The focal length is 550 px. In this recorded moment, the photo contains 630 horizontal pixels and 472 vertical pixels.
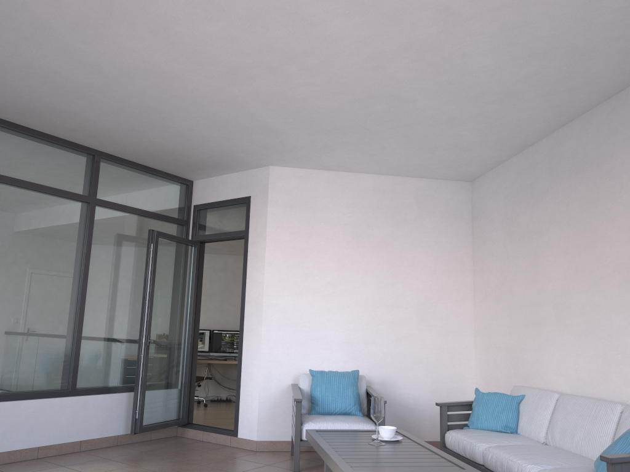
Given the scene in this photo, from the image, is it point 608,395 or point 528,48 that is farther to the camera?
point 608,395

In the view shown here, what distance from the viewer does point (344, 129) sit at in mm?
4756

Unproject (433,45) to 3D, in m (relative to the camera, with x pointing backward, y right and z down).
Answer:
(-3.34, 0.73, -1.17)

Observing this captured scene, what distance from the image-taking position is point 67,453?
16.3ft

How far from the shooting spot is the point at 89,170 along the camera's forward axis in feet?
17.8

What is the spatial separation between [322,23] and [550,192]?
2618 mm

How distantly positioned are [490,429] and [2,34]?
448cm

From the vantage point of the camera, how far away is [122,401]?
545 cm

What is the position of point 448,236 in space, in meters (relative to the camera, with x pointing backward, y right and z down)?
(-6.03, 1.47, 0.00)

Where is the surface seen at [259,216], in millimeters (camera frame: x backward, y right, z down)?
(-5802, -592, -213)

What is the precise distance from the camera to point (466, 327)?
588 cm

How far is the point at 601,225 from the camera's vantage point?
399cm

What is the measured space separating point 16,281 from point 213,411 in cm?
466

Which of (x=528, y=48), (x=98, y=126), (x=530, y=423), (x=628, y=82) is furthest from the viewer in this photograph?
(x=98, y=126)

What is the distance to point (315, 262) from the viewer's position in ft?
18.8

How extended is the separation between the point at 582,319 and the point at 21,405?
15.2 feet

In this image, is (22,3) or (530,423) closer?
(22,3)

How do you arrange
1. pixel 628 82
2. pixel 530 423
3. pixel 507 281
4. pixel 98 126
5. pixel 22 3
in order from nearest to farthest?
pixel 22 3 < pixel 628 82 < pixel 530 423 < pixel 98 126 < pixel 507 281

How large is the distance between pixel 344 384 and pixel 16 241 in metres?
3.20

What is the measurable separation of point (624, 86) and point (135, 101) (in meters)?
3.61

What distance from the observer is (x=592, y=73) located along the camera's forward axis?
363 cm

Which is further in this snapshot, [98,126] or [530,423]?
[98,126]

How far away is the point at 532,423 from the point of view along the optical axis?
418 centimetres
